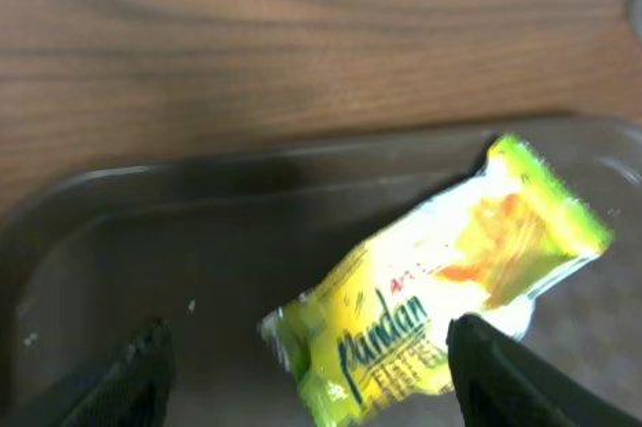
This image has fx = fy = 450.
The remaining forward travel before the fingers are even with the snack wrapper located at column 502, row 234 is 7.0 cm.
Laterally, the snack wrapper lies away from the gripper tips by 7.3 cm to the right.
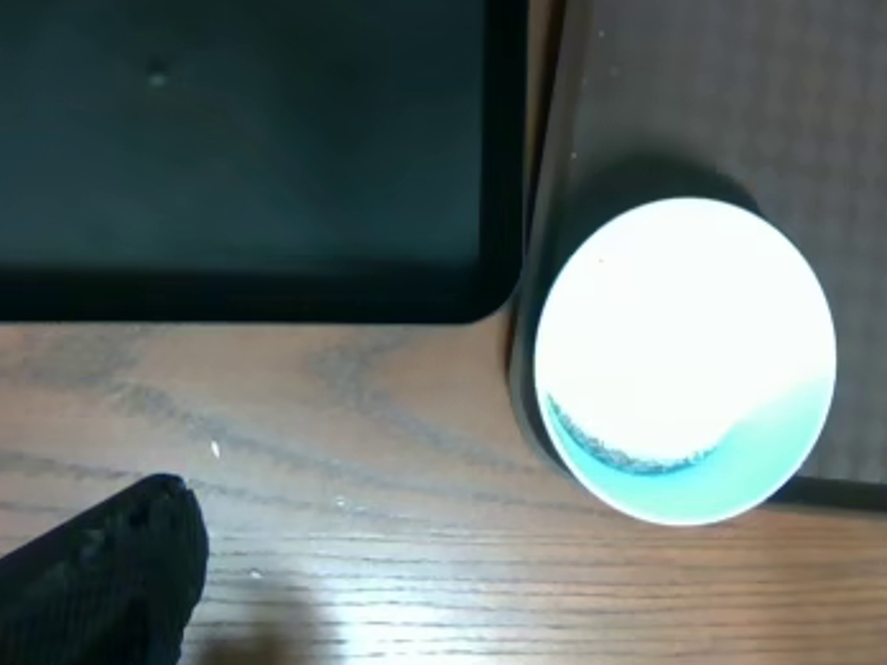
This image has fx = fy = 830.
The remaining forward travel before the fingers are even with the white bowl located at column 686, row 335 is 21.7 cm.
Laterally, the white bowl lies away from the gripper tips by 5.3 cm to the right.
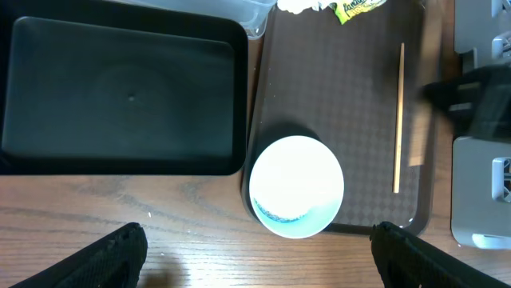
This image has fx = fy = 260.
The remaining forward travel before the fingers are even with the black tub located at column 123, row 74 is 24.2 cm.
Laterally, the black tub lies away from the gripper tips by 16.0 cm to the left.
